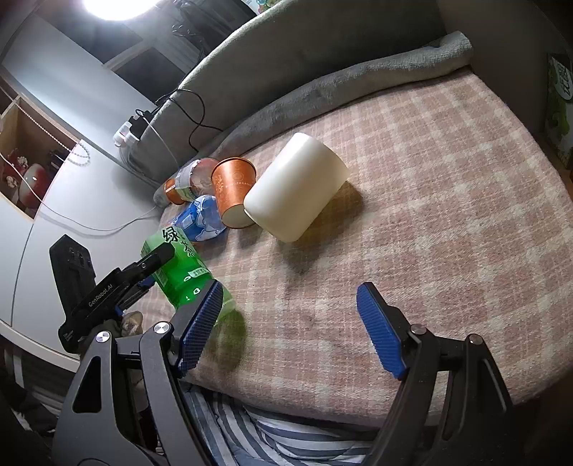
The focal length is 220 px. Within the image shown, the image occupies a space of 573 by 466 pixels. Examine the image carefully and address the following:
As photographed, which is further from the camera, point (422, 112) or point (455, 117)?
point (422, 112)

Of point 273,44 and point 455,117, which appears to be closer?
point 455,117

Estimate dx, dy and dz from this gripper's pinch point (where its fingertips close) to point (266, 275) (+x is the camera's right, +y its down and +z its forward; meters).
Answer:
(-0.025, 0.018, 0.112)

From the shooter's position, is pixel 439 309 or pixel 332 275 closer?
pixel 439 309

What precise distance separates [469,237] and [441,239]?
0.03 metres

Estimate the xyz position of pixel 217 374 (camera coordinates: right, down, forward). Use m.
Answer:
(-0.086, 0.179, 0.215)

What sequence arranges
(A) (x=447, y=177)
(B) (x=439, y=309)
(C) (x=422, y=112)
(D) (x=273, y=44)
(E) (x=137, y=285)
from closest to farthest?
(B) (x=439, y=309), (A) (x=447, y=177), (C) (x=422, y=112), (E) (x=137, y=285), (D) (x=273, y=44)

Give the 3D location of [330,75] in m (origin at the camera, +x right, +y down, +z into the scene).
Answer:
(0.065, -0.229, 0.274)

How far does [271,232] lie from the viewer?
20.5cm

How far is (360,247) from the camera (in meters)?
0.19

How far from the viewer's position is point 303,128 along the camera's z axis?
338mm

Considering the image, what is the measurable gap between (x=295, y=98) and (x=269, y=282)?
11.07 inches

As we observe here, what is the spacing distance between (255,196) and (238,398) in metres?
0.23

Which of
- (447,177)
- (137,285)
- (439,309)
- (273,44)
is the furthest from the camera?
(273,44)

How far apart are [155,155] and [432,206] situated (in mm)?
622

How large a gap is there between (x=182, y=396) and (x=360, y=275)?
16.1cm

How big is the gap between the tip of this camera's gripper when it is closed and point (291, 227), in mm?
82

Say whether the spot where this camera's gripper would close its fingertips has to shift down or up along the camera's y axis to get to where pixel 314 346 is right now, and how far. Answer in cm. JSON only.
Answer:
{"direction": "down", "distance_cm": 6.7}

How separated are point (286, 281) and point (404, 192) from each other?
146 mm

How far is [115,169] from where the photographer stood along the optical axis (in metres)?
0.53

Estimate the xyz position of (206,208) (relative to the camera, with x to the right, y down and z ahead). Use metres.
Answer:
(-0.116, -0.027, 0.300)

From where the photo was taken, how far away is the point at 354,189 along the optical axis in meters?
0.22

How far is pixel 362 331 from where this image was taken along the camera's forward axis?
0.15 m

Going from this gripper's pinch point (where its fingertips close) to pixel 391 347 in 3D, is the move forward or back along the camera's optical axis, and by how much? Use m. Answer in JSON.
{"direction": "back", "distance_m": 0.059}

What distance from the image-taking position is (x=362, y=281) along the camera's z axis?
17.3 centimetres

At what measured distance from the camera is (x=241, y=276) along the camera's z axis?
26.5 cm

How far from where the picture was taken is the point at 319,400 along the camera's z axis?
0.463ft
